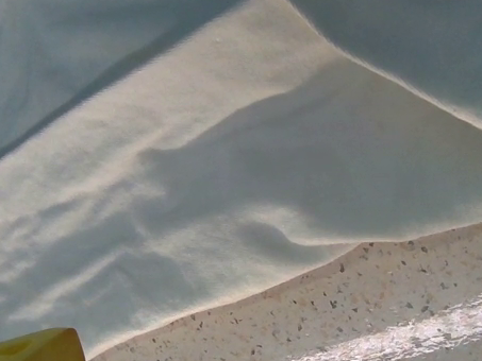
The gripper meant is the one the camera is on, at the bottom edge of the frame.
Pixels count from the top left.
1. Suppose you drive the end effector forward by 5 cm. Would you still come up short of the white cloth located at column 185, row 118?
yes
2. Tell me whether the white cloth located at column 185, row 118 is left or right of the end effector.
left
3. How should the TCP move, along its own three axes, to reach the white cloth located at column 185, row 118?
left: 4.2 cm; up: 2.5 cm; forward: 9.9 cm
